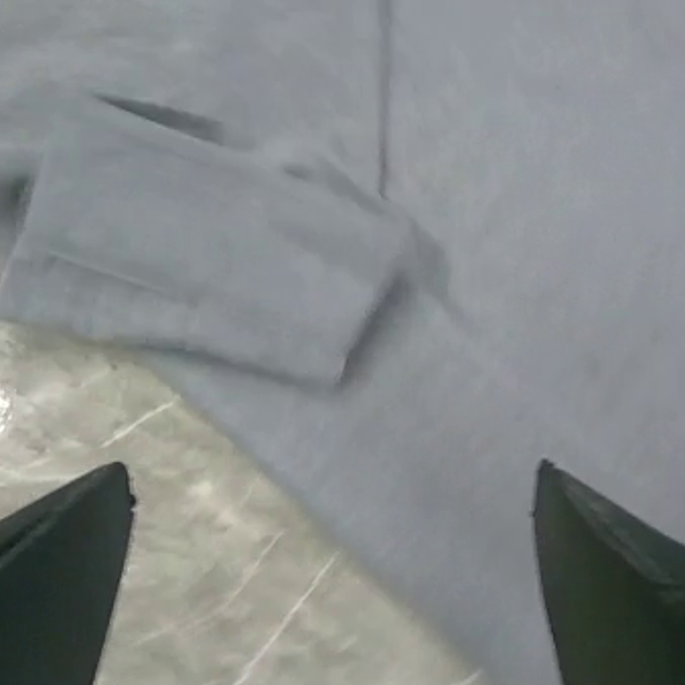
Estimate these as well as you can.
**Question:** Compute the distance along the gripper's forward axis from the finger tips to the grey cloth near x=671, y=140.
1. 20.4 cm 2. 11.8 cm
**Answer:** 1.

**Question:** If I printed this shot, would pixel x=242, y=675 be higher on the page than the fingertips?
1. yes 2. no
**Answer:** 2.

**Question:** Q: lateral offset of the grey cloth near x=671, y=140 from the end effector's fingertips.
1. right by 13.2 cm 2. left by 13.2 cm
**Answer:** 1.

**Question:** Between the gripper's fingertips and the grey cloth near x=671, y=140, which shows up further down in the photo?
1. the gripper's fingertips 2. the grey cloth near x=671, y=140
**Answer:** 1.

